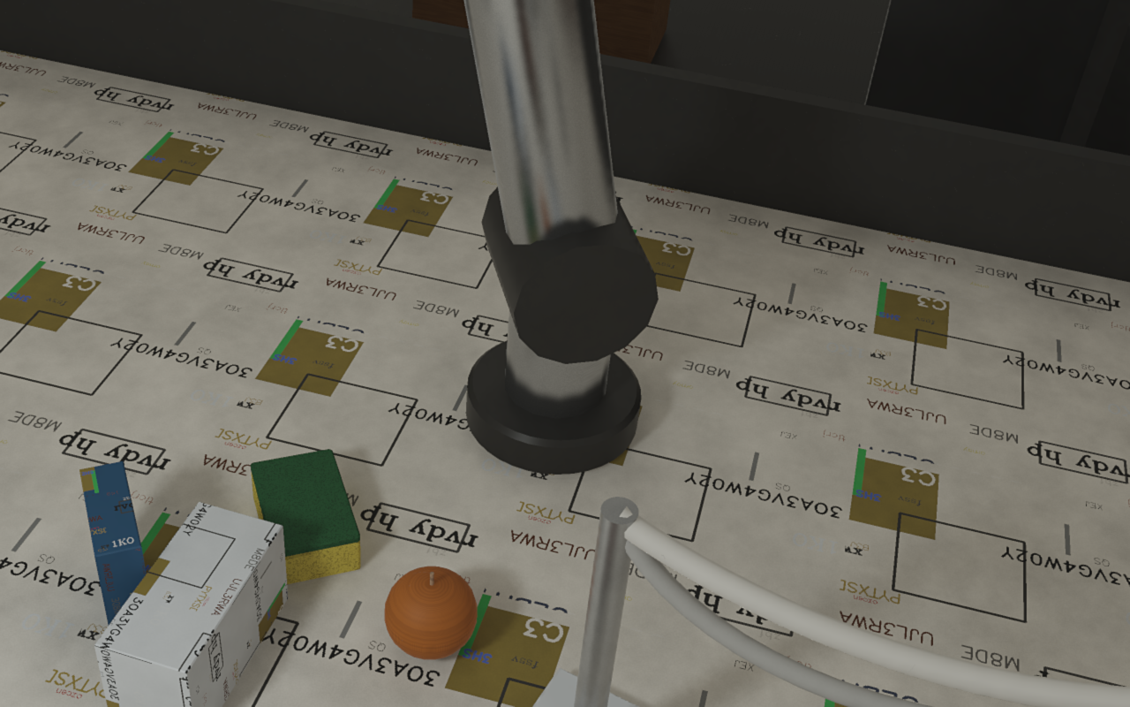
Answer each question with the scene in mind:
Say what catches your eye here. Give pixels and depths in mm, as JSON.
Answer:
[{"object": "box", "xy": [196, 613], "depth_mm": 810}]

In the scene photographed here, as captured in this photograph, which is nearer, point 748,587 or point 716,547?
point 748,587

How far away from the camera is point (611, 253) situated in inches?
36.05

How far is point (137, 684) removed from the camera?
79.9 cm

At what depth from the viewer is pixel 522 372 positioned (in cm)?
101.0

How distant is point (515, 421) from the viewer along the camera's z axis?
101.7 centimetres

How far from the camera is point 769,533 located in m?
1.00

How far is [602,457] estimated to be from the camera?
1027 millimetres

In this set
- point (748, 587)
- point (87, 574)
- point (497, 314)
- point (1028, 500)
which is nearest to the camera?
point (748, 587)

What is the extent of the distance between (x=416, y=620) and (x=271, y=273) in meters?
0.45

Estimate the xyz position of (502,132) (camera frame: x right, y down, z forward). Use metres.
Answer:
(-0.040, -0.142, 0.877)

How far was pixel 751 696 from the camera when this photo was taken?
883 mm

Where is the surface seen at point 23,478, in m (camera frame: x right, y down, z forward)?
(-0.388, 0.090, 0.981)

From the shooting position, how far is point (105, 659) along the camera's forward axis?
0.79 meters

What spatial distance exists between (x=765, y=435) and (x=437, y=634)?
1.141 ft

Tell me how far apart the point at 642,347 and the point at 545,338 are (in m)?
0.22

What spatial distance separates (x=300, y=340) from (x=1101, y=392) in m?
0.67

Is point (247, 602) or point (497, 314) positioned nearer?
point (247, 602)
